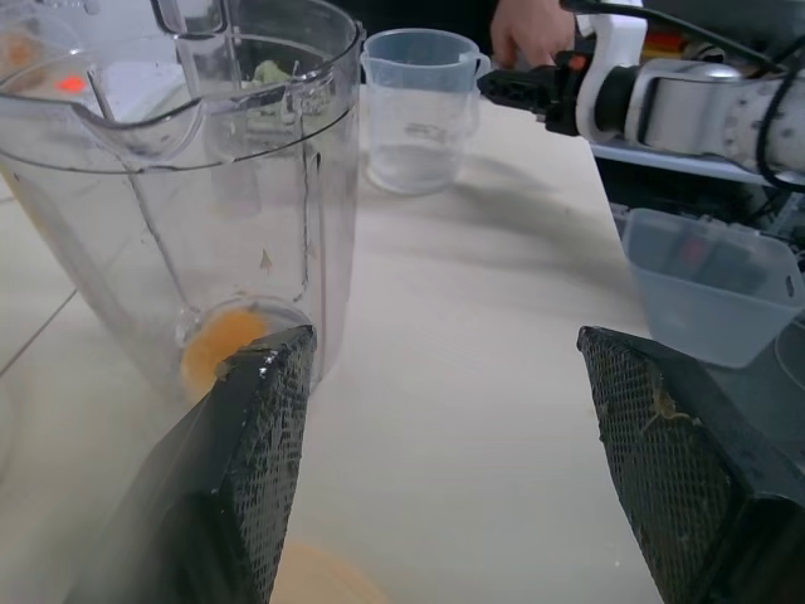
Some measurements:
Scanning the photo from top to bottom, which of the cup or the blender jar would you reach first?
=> the cup
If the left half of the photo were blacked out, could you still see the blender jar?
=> no
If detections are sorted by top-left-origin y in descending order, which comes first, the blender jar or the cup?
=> the blender jar
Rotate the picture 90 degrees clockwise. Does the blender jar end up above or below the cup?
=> above
